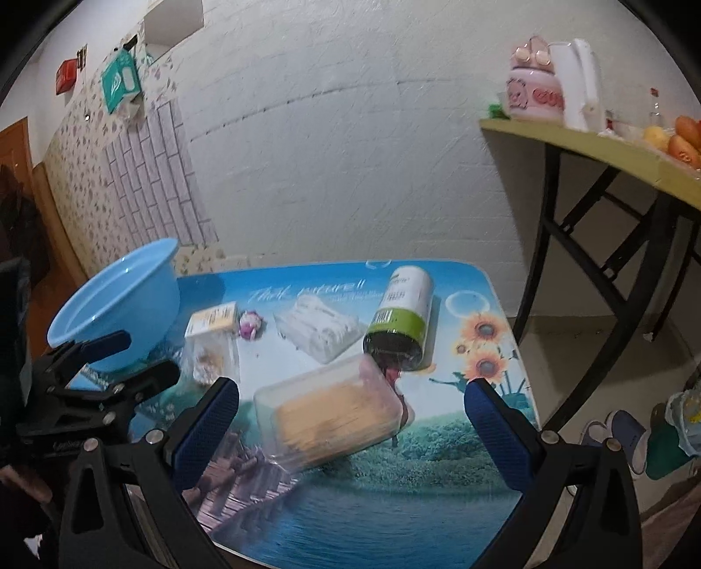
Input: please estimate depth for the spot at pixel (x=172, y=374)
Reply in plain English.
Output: I'd estimate 0.142 m.
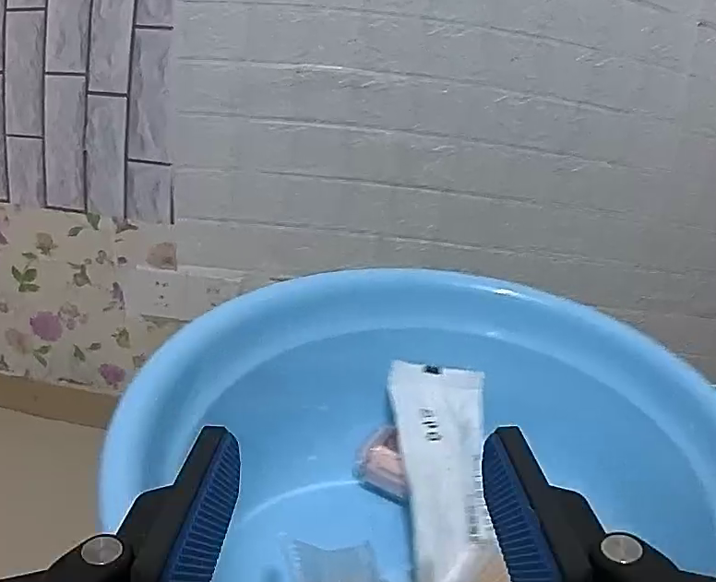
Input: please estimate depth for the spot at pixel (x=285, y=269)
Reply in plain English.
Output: I'd estimate 0.835 m.
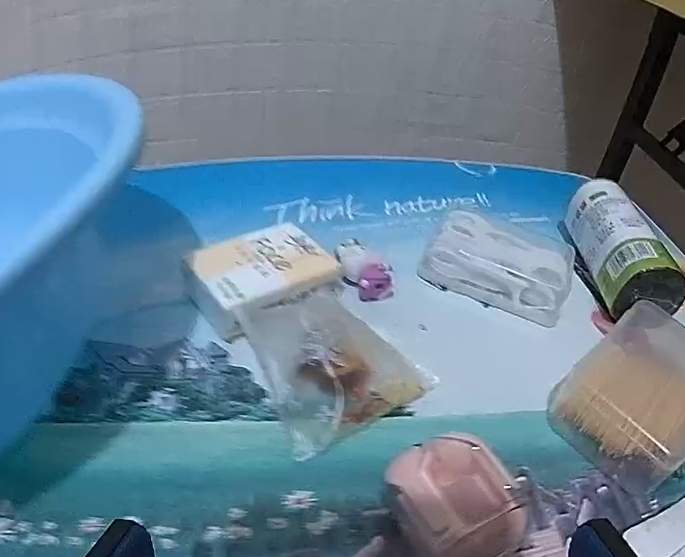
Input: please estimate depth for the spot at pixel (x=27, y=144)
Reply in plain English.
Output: I'd estimate 0.253 m.
